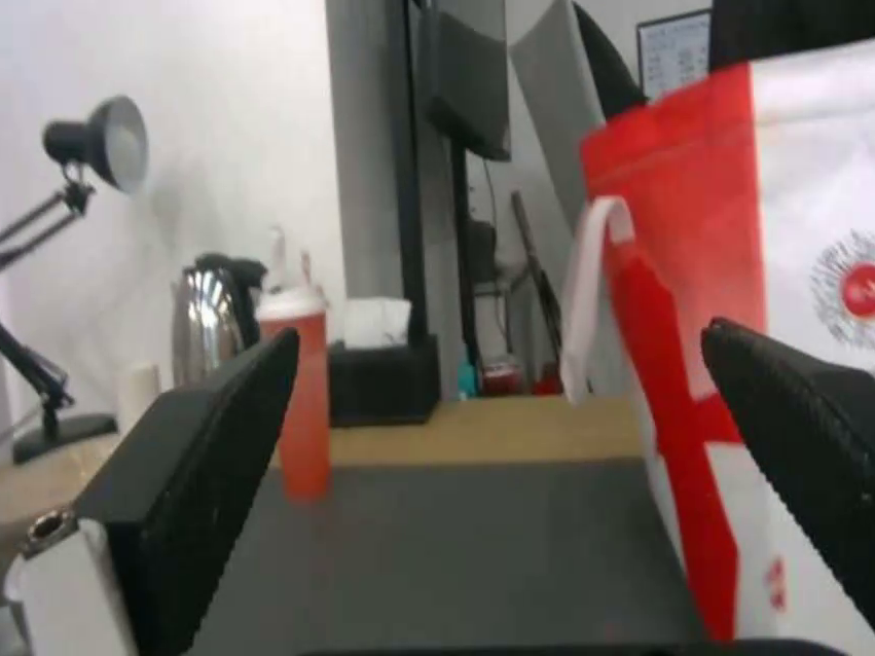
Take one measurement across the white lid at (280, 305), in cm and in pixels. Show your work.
Real size: about 7.8 cm
Opposite edges: (256, 311), (322, 297)
Apparent size = sqrt((322 - 256)^2 + (311 - 297)^2) = 67 px
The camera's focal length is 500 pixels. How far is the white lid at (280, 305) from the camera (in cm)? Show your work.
Distance from the camera = focal length * real size / apparent size = 500 * 7.8 / 67 = 58.2 cm
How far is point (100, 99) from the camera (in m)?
1.034
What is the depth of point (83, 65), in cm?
103.4
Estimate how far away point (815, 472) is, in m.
0.087
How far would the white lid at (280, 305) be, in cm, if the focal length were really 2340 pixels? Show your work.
Distance from the camera = focal length * real size / apparent size = 2340 * 7.8 / 67 = 272.4 cm
